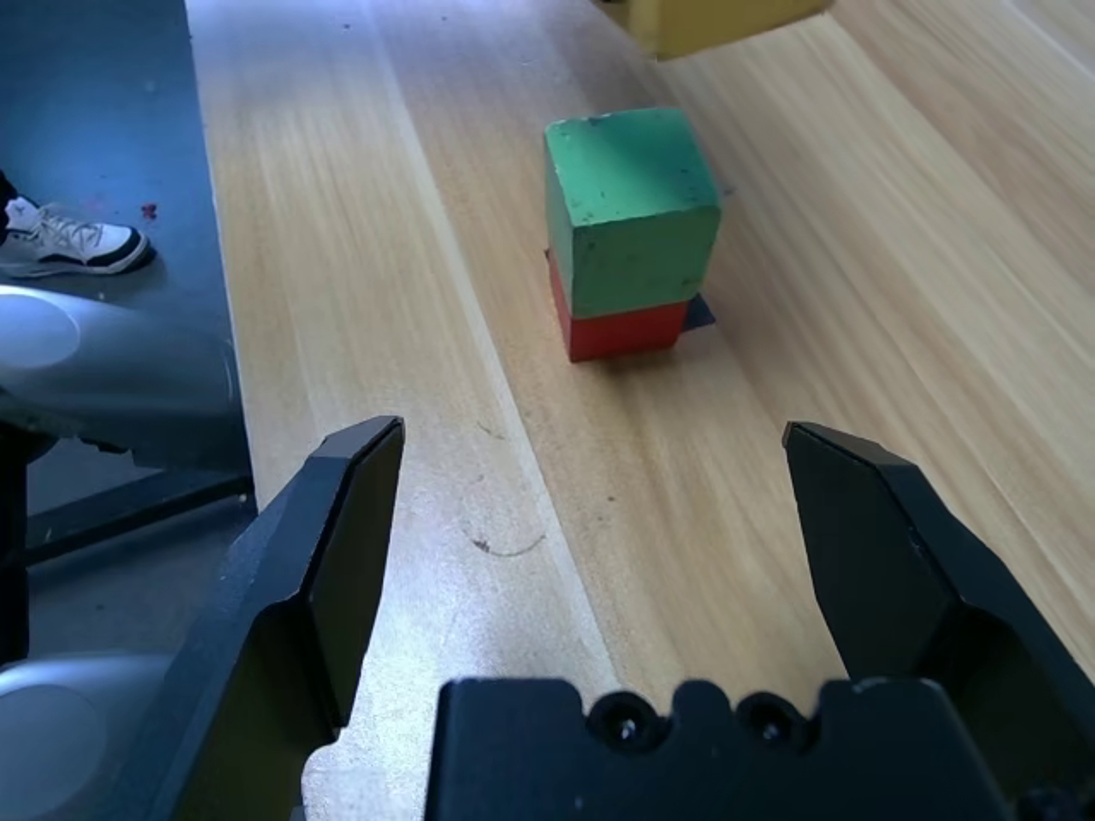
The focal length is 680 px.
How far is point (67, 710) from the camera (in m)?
0.307
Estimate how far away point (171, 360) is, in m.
0.454
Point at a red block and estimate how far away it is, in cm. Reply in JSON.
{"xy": [652, 329], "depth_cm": 23.0}
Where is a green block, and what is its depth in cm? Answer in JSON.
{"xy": [633, 195], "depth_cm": 17.3}
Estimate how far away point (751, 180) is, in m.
0.284
